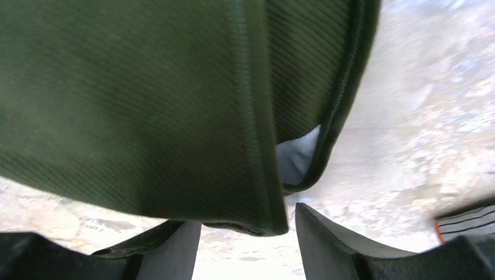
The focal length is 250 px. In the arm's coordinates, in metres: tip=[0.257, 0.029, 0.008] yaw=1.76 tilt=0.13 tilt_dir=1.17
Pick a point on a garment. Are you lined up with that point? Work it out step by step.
Garment: at (159, 90)
Spot straight below the gripper: (247, 200)
Error right in the picture ≈ -0.030 m
Error up in the picture ≈ 0.081 m
Picture right, in the arm's axes = (cos(yaw), sin(yaw)) = (cos(1.76), sin(1.76)) = (-0.188, 0.982)
Picture up, in the arm's axes = (-sin(yaw), cos(yaw)) = (-0.982, -0.188)
Move = error right * picture right + error up * picture up = -0.030 * (-0.188, 0.982) + 0.081 * (-0.982, -0.188) = (-0.074, -0.045) m
Goal = tip + move = (0.257, 0.029) + (-0.074, -0.045) = (0.183, -0.016) m
Distance to move = sqrt((-0.074)^2 + (-0.045)^2) = 0.087 m
Lined up (within 0.02 m)? 0.087 >= 0.02, so no
